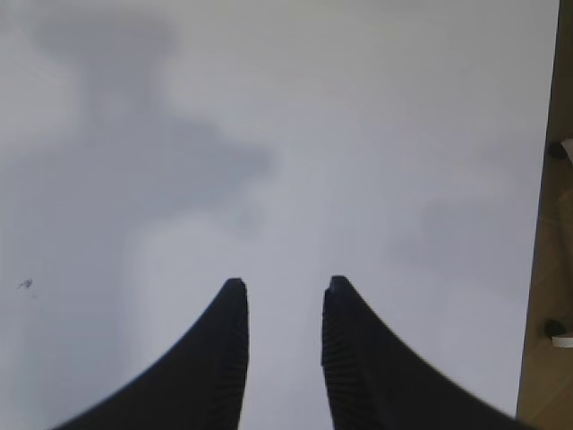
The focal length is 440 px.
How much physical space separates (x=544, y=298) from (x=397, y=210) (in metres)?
1.078

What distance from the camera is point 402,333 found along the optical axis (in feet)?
1.143

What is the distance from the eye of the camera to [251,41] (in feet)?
1.126

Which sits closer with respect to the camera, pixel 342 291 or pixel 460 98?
pixel 342 291

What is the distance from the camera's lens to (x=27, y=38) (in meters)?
0.302

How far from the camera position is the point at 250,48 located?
342 mm

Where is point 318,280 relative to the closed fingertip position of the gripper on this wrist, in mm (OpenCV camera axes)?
(24, 38, 214)

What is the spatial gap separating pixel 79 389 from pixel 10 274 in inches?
3.39

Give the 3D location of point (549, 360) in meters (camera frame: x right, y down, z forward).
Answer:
(0.706, 0.439, 1.199)

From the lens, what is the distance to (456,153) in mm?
380

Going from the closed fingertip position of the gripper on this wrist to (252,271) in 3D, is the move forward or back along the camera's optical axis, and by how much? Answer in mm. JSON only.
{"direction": "forward", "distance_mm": 202}

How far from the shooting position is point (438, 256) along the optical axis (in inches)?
14.34

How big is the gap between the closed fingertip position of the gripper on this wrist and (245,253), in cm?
20.5

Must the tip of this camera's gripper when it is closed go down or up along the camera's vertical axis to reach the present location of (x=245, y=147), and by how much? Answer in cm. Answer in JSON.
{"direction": "up", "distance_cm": 6.4}

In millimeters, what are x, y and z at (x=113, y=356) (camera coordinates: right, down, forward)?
(-116, 105, 294)

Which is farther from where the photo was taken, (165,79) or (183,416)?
(165,79)

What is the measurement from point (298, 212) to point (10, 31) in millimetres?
235

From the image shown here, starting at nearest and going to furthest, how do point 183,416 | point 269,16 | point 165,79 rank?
point 183,416
point 165,79
point 269,16

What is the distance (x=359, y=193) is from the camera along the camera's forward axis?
0.352 m

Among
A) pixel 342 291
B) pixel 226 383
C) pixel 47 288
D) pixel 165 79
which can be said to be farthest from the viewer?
pixel 165 79

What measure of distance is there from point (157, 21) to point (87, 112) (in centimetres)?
8.5

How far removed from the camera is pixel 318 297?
13.15 inches

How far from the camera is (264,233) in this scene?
0.329 meters

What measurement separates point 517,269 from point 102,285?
0.333 m

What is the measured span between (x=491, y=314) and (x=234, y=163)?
24.8 cm

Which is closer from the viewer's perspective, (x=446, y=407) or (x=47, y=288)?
(x=446, y=407)

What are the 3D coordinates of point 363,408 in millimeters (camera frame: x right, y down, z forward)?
(12, 34, 72)
